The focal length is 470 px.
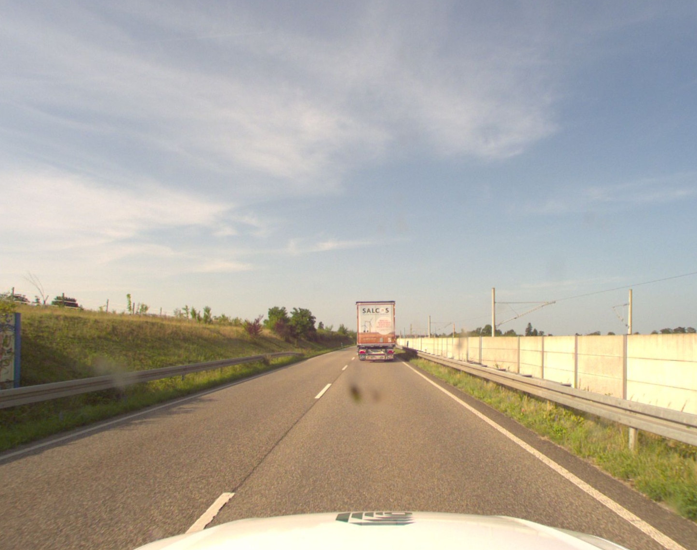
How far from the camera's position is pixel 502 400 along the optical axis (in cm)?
1007

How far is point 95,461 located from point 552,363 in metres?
27.9

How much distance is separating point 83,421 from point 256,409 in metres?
3.35

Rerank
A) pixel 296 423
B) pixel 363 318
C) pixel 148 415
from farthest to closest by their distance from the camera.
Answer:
1. pixel 363 318
2. pixel 148 415
3. pixel 296 423

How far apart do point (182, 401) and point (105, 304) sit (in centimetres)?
3041

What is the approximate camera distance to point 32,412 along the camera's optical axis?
895cm

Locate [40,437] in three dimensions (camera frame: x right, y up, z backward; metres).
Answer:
(-4.96, -2.59, -7.48)

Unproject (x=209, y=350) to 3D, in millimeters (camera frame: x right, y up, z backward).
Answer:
(-9019, -4914, -30540)

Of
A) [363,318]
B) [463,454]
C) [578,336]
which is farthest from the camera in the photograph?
[363,318]

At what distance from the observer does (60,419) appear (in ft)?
26.6

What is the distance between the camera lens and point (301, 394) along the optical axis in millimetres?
13146

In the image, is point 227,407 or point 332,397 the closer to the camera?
point 227,407

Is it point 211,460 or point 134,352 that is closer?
point 211,460

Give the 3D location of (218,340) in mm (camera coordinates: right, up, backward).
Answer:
(-9988, -5071, -36197)

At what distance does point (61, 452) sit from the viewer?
6.56 m

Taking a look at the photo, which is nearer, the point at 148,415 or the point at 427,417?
the point at 427,417

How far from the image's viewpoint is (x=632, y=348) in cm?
1976

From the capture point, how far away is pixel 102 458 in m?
6.23

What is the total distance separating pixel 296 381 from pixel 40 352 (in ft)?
27.9

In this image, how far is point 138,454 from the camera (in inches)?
248

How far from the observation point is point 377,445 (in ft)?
21.1

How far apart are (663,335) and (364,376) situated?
12001 millimetres

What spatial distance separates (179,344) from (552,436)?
25003mm
